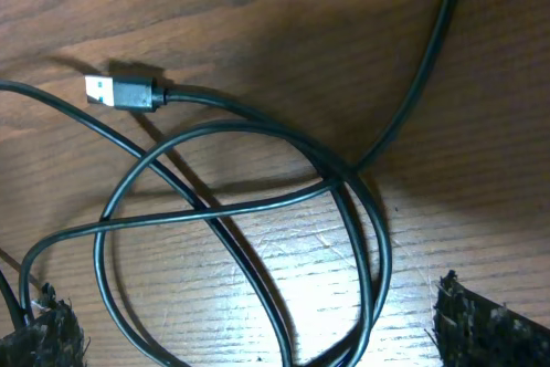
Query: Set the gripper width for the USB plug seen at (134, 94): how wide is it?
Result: 1.3 centimeters
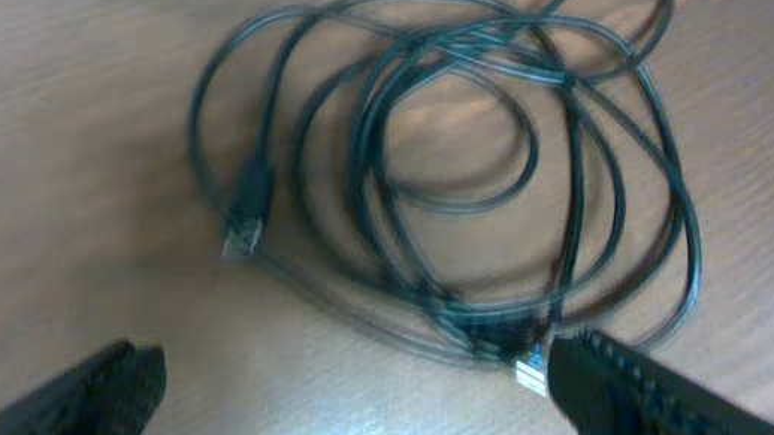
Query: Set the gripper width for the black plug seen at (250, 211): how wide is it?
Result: 1.5 centimeters
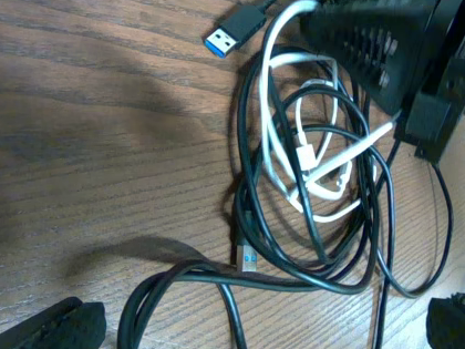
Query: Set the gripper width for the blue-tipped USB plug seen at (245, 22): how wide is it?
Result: 1.5 centimeters
